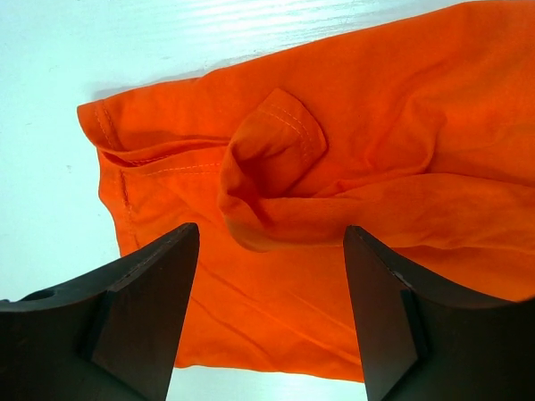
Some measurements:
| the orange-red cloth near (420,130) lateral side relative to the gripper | Right. |
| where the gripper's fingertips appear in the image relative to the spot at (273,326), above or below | Above. |
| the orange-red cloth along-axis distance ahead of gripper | 6.0cm. |
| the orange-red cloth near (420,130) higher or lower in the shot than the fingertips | Higher. |
